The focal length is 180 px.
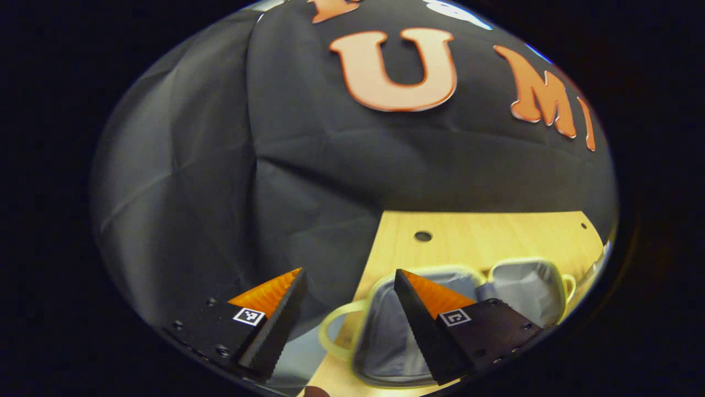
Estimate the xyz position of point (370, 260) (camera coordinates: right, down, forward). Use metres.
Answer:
(0.047, 0.167, 0.418)

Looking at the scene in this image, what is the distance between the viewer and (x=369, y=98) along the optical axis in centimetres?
40.0

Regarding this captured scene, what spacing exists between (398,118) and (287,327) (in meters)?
0.52

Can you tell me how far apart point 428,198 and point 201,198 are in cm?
71.6

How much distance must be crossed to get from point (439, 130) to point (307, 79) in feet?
1.38

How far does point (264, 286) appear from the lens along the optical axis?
4.10 inches

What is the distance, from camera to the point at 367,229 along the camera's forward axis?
26.93 inches

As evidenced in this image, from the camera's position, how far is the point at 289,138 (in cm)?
52.1

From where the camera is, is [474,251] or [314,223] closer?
[474,251]

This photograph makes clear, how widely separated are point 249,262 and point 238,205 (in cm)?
23.1

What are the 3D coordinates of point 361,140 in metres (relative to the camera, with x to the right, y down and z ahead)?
(0.030, -0.206, 0.497)

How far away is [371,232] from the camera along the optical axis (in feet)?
2.26

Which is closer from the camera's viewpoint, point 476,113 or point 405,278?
point 405,278

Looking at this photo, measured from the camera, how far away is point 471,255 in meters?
0.37

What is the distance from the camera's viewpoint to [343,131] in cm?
48.5

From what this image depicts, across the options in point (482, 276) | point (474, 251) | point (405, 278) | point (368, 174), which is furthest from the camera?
point (368, 174)

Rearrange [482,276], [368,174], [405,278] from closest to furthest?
[405,278]
[482,276]
[368,174]

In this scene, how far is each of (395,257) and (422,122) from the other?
41.9cm

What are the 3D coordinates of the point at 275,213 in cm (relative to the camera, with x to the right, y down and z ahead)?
(-28.1, 4.7, 60.3)

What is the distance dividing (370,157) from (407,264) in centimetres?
36.7

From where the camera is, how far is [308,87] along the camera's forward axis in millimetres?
412

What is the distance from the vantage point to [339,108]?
0.44 meters
